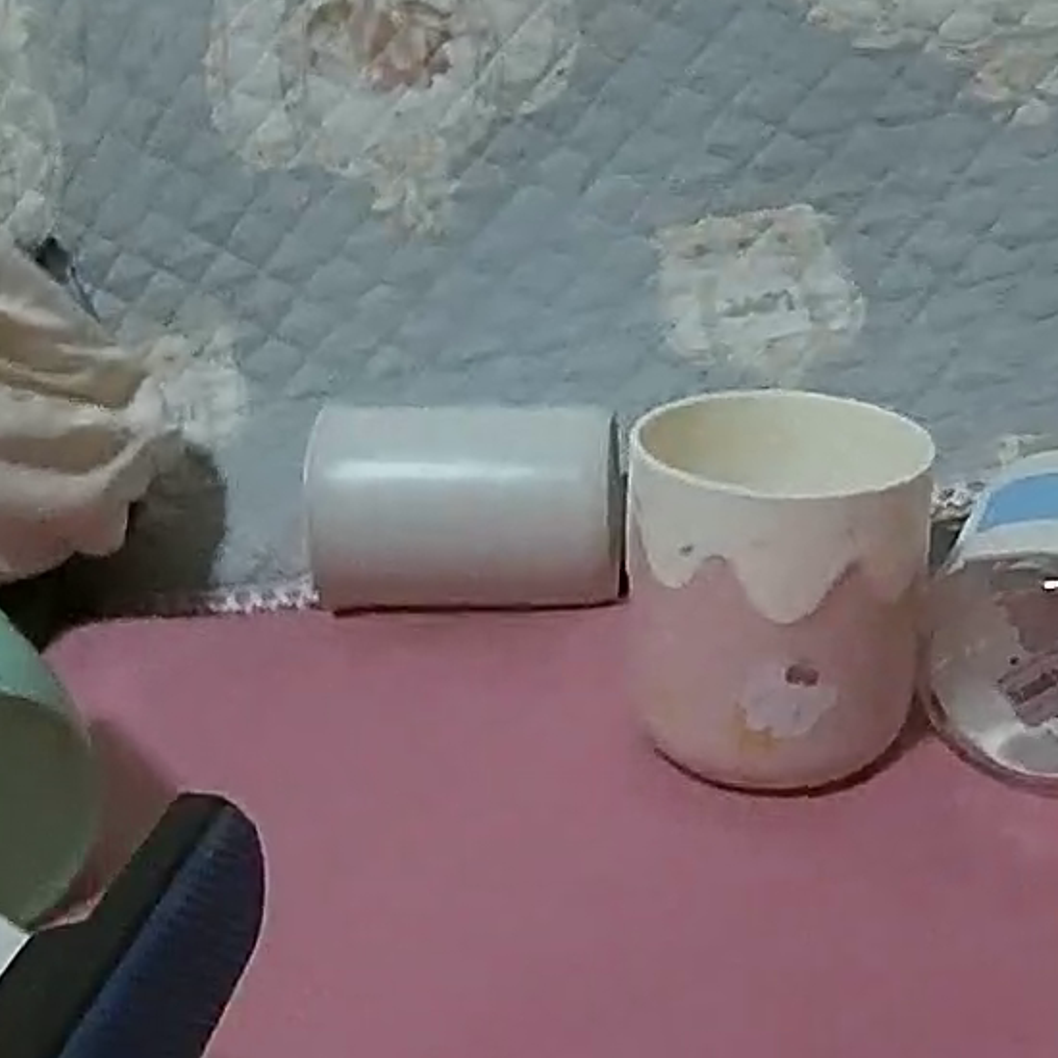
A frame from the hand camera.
If the pink cup were pushed directly toward the centre of the photo, which way would it move in the image, right or left? left
To centre the pink cup in the frame, would a right or left pan of the camera help? right
